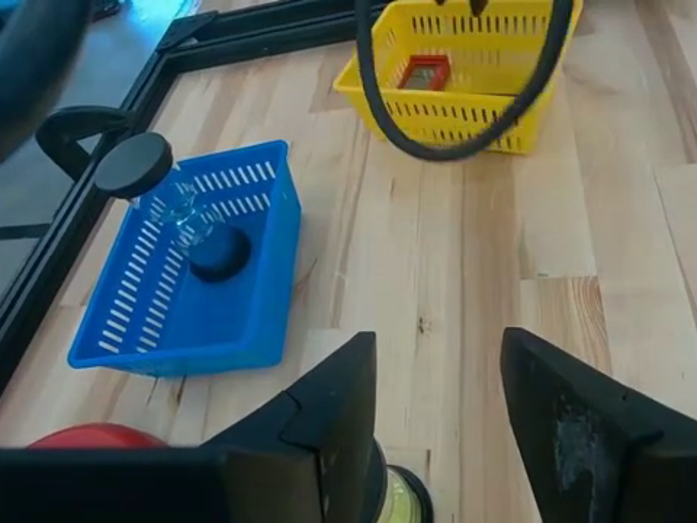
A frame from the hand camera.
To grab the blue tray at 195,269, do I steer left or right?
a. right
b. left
b.
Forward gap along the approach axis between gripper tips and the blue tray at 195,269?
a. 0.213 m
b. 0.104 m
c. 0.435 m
a.
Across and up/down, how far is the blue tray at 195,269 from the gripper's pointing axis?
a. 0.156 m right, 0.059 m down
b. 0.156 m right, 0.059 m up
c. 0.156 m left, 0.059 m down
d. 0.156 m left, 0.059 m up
c.
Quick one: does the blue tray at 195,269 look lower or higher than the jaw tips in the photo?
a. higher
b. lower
a.
